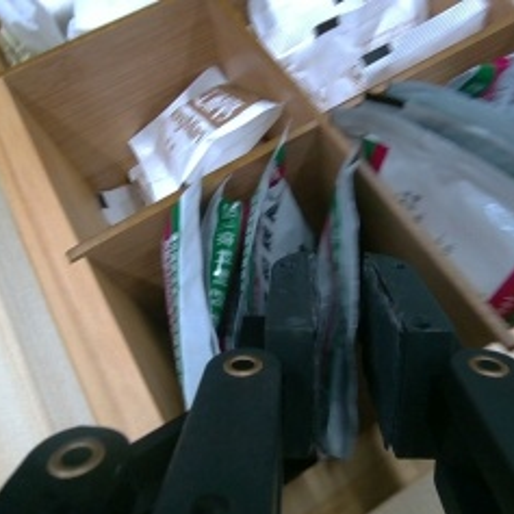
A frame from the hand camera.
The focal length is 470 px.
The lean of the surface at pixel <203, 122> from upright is 60°.
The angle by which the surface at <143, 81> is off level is 89°.
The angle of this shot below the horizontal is 64°.
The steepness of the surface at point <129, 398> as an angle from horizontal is 2°.
